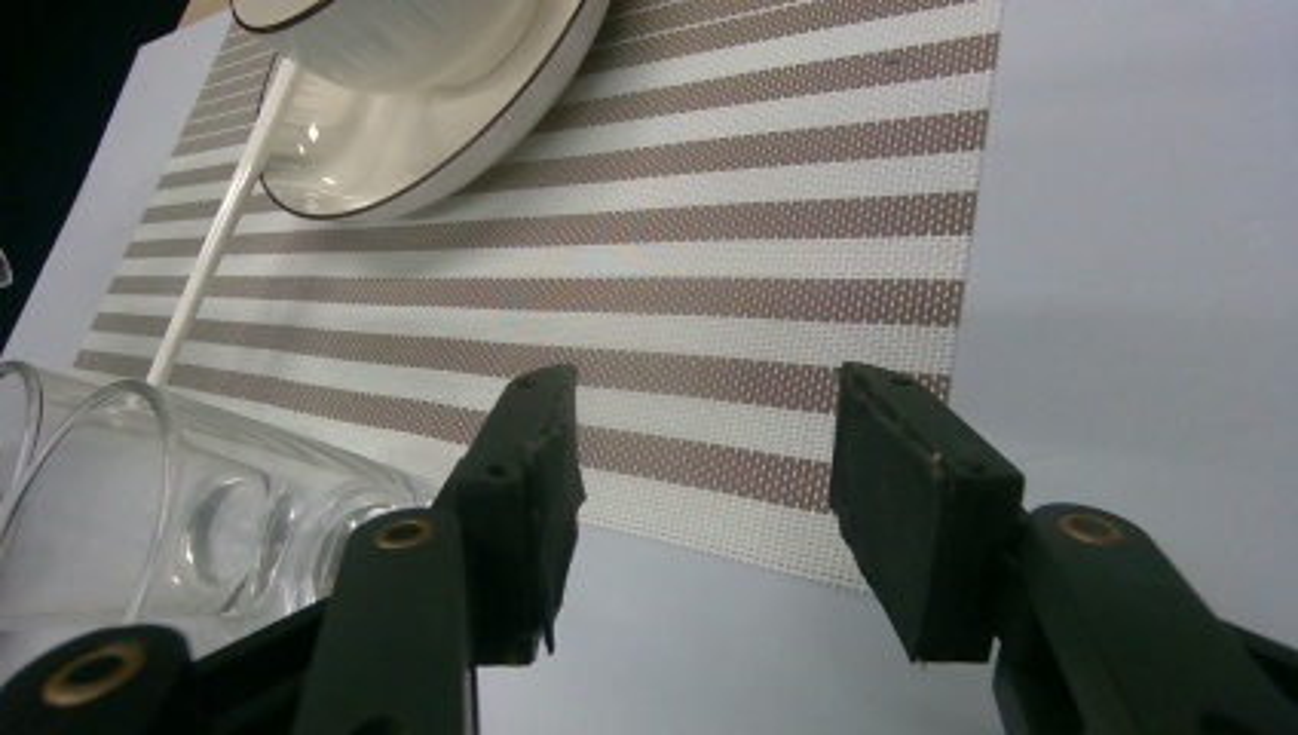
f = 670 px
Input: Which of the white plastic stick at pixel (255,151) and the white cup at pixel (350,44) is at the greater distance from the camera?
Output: I think the white plastic stick.
